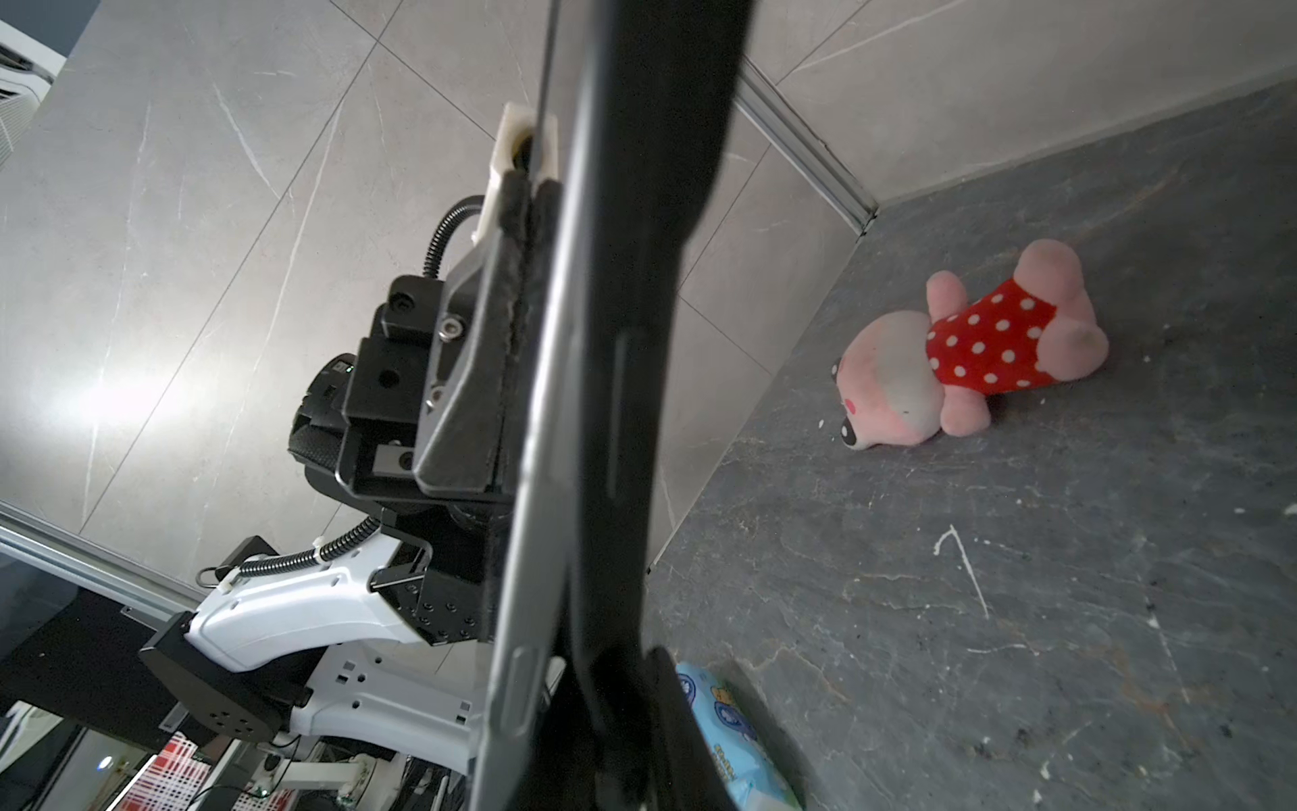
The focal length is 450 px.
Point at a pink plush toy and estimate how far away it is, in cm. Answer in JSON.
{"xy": [916, 373], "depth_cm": 37.5}
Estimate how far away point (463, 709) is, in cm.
40.9
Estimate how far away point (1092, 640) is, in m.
0.254
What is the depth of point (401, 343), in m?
0.148
